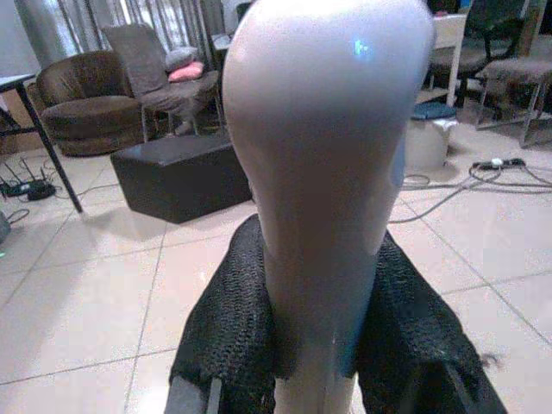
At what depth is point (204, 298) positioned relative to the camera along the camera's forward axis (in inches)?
2.65

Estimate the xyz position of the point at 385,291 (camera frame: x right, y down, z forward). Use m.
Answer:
(0.019, 0.015, 0.063)

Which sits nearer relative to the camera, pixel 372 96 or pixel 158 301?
pixel 372 96

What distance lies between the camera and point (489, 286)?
100.5 cm

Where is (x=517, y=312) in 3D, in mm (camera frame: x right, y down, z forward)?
(622, 276, 924)

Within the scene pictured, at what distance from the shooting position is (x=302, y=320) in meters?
0.060

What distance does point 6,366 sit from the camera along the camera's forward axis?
0.945m

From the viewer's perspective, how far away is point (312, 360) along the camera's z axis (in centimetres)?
6.7

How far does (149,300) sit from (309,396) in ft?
3.724

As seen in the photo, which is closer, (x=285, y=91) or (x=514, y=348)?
(x=285, y=91)

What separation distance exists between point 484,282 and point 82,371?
3.715 feet

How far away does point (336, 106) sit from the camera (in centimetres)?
5.7

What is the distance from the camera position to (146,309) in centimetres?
107.0

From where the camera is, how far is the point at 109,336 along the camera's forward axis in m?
0.994

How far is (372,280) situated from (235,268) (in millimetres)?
25

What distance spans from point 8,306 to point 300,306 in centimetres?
144.1

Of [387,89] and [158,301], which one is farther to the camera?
[158,301]

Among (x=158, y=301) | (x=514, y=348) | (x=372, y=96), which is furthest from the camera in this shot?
(x=158, y=301)

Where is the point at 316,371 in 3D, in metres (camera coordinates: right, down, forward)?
(0.007, 0.032, 0.069)

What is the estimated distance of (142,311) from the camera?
1061 mm

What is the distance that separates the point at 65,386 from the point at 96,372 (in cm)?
7.4

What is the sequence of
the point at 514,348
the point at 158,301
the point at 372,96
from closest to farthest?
the point at 372,96
the point at 514,348
the point at 158,301
